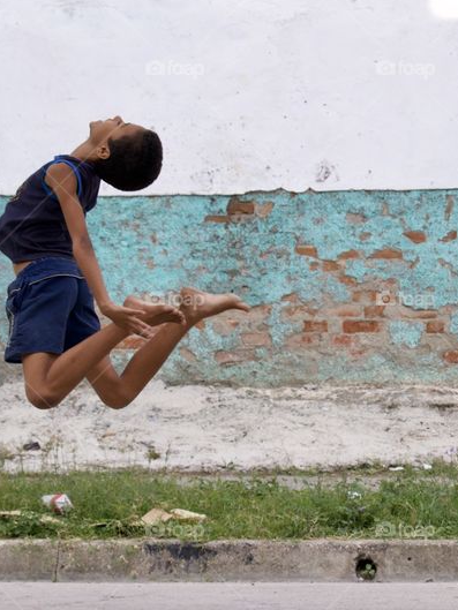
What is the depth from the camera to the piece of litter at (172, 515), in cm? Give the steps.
Edge pixels: (140, 521), (206, 515)
Real size across the line of sight: about 30.0 cm
Apparent size = sqrt((206 - 140)^2 + (521 - 515)^2) = 66 px
Focal length: about 1290 px
Depth = focal length * real size / apparent size = 1290 * 30.0 / 66 = 586.4 cm
